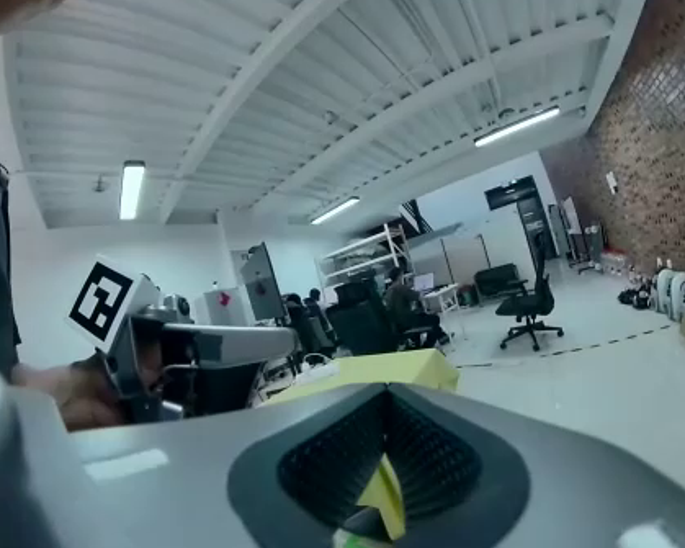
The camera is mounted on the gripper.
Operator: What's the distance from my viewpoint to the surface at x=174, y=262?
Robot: 341.9 cm
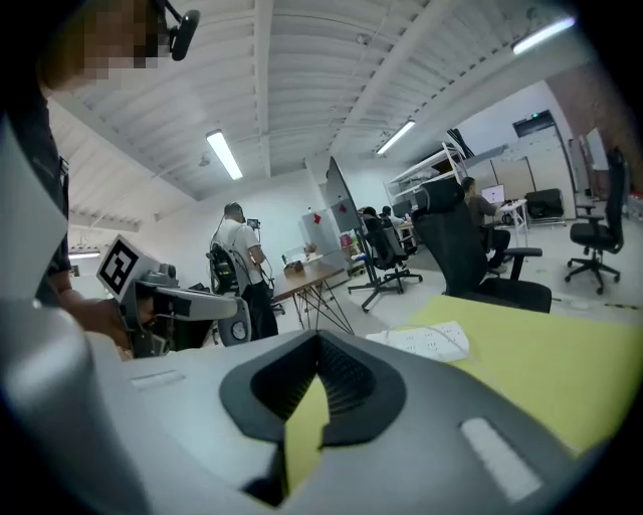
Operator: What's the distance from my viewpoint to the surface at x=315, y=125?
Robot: 214.0 cm
